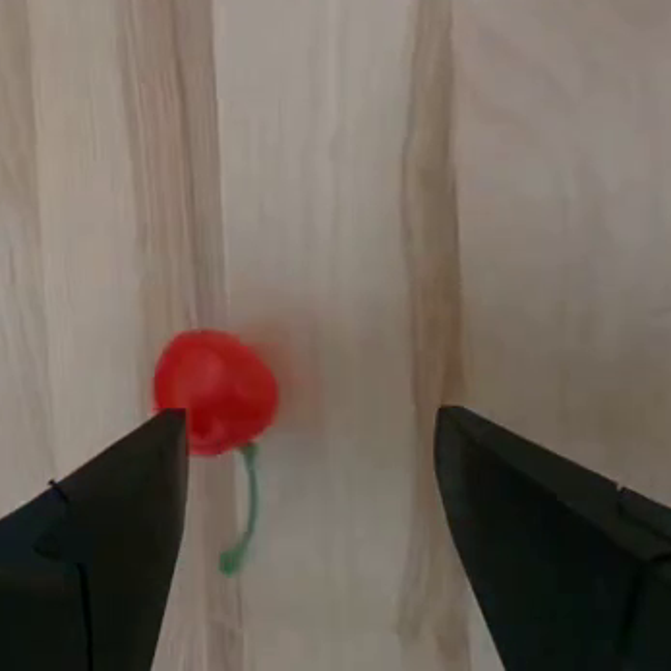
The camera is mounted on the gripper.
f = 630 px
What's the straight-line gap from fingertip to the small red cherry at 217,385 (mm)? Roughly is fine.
22
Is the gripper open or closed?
It is open.
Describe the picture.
Two dark gripper fingers reach over a pale wooden surface, with a shiny red cherry with a green stem near the left finger.
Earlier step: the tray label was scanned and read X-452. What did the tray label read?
The tray label read X-452.
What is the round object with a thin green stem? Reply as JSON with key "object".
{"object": "cherry"}
